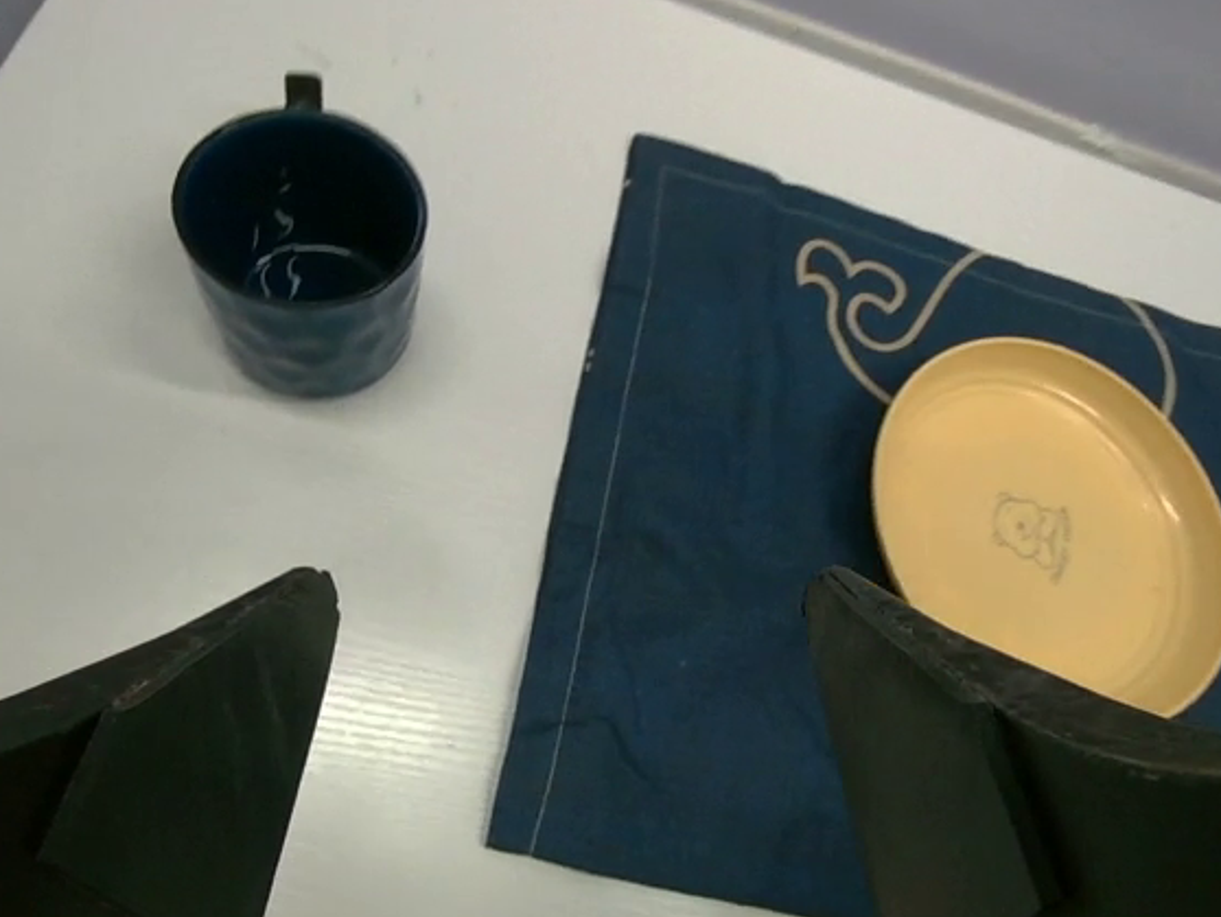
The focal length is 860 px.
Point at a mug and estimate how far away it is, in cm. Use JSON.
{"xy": [298, 204], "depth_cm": 35.3}
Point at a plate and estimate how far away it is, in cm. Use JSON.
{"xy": [1051, 521], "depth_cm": 43.2}
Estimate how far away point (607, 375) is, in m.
0.41
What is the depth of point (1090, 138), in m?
0.56
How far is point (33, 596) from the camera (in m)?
0.32
